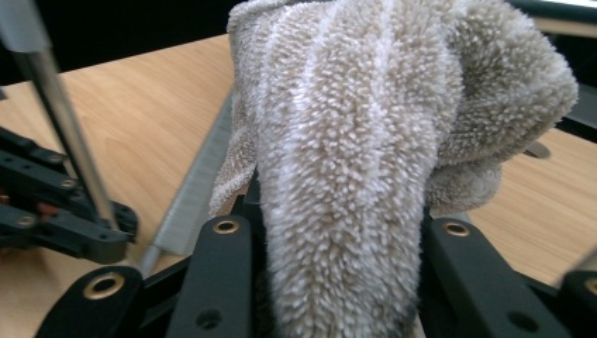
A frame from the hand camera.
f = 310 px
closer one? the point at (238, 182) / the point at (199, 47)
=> the point at (238, 182)
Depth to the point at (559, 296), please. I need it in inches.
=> around 2.4 inches
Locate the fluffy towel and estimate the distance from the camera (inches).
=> (352, 141), 2.6 inches
